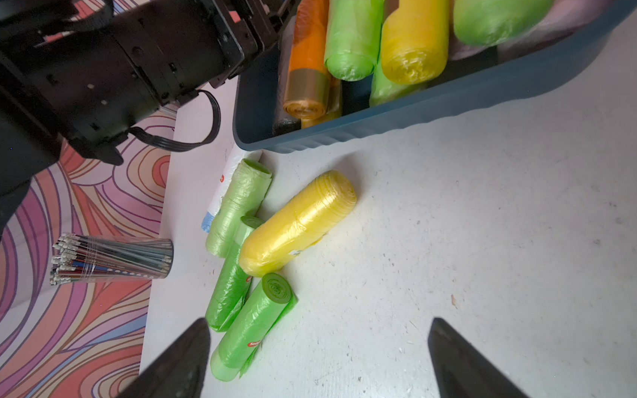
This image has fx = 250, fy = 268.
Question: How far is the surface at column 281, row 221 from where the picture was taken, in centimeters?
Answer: 27.9 centimeters

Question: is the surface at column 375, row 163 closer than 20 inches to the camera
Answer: yep

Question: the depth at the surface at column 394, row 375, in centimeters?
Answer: 22.1 centimeters

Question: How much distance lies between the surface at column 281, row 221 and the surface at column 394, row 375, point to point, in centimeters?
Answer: 16.9 centimeters

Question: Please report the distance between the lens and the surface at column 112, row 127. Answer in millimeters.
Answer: 167 millimeters

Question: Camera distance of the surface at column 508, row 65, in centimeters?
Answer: 13.5 centimeters

